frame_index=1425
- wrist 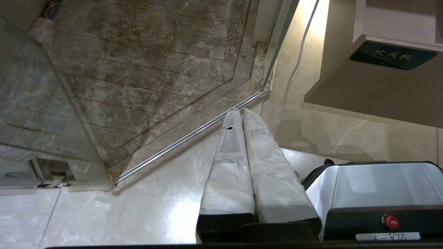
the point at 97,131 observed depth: 670 mm
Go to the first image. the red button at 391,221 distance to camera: 412 mm
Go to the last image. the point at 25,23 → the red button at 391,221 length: 1161 mm
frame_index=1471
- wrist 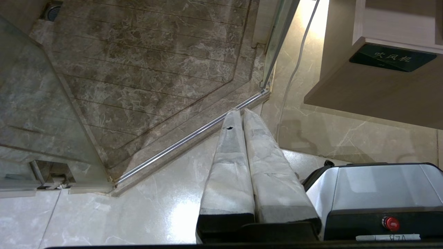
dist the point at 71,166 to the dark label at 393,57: 606 mm
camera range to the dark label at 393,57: 306 mm
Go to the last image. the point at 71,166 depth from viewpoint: 474 mm
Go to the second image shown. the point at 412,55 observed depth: 296 mm
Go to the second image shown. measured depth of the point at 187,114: 693 mm
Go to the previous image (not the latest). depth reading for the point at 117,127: 676 mm
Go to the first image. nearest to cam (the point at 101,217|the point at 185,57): the point at 101,217
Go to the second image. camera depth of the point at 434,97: 390 mm
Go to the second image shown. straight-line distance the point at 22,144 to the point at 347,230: 617 mm
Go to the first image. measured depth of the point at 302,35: 778 mm
